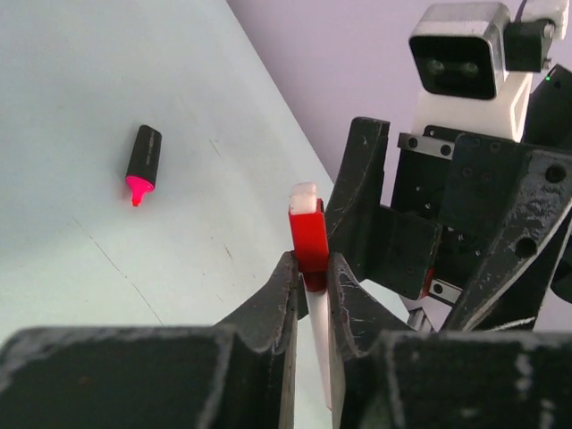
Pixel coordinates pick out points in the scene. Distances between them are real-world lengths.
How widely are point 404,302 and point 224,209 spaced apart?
428mm

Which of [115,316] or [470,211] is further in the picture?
[115,316]

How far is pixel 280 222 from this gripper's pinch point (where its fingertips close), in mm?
372

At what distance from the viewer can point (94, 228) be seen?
32.8 centimetres

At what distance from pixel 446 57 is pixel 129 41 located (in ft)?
1.325

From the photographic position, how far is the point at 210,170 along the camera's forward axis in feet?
1.523

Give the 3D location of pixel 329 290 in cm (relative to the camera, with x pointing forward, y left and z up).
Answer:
(11.3, -1.3, -2.3)

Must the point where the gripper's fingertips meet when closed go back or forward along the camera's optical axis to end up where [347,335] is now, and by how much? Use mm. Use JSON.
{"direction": "back", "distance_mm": 77}

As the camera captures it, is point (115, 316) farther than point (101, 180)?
No

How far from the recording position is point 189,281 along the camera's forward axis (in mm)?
372

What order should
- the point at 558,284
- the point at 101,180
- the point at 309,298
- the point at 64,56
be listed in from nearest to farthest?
the point at 309,298 < the point at 558,284 < the point at 101,180 < the point at 64,56

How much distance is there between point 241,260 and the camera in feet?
1.433

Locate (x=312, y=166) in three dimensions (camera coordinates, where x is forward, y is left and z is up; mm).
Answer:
(660, -47, 82)

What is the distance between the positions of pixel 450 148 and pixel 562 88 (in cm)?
8.2

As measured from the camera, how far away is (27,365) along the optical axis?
35 millimetres

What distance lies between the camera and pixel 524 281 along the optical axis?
0.164 m

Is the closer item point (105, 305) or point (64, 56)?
point (105, 305)

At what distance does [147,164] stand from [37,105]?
96 mm

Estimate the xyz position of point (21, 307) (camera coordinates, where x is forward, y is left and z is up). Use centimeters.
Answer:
(26.8, 17.3, -6.1)

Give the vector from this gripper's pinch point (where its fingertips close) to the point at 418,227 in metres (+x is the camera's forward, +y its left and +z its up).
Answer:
(0.059, -0.063, 0.011)

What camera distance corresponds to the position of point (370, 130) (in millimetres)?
207

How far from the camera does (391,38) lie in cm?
62.6

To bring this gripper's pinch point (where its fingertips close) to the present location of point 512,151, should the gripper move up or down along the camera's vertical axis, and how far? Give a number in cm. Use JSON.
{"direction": "up", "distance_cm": 4.7}

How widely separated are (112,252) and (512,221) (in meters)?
0.298

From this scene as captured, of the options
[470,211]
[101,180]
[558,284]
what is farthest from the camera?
[101,180]

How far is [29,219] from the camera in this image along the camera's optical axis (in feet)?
0.971

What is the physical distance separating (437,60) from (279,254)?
343 mm
